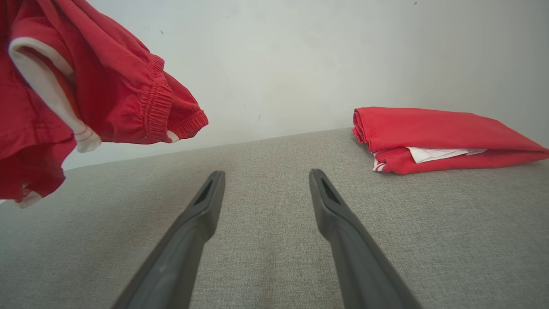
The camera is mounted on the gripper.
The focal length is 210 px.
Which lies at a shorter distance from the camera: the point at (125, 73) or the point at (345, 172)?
The point at (125, 73).
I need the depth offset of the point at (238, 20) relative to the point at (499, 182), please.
Around 25.5 cm.
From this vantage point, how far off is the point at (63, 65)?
Around 14.5 cm.
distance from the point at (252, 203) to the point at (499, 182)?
Around 27.4 cm.
